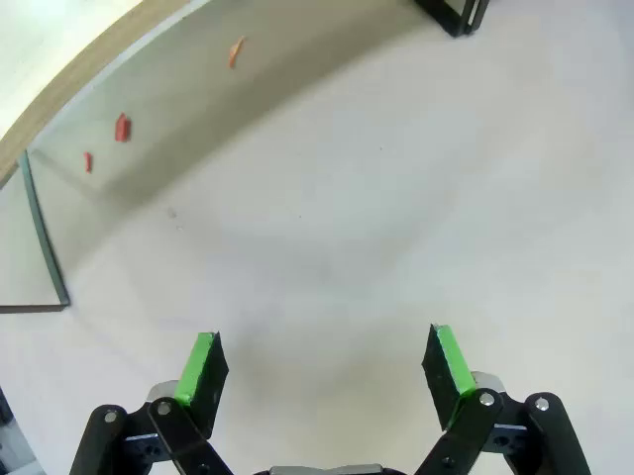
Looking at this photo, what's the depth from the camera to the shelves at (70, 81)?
10.3 cm

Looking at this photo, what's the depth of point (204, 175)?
25.4 cm

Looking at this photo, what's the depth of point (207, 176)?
25.4 cm

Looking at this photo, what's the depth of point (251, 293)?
24.3 cm

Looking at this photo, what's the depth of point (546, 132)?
22.6 cm

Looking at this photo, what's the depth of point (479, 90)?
23.5 cm

